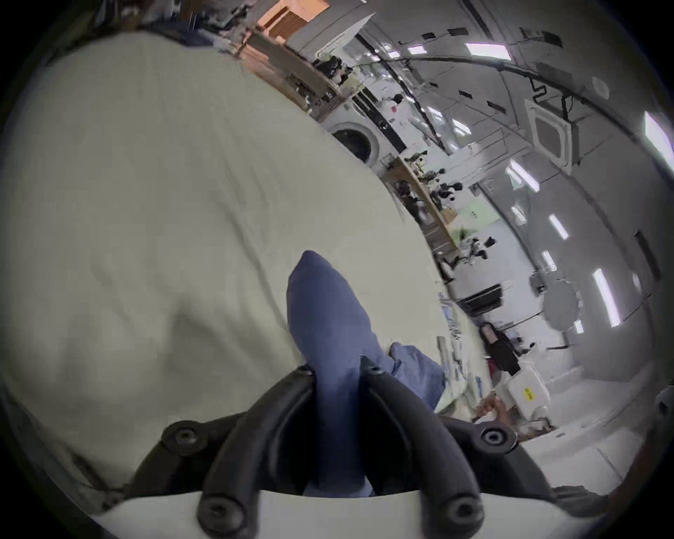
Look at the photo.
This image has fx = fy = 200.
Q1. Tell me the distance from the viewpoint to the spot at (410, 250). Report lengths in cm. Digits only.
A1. 81.0

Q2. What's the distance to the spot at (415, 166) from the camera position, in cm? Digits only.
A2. 583.1

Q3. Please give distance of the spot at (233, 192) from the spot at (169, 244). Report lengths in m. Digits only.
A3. 0.125

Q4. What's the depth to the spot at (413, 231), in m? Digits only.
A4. 1.062

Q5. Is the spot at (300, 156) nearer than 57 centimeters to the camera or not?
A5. Yes

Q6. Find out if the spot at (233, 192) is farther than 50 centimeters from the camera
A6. No

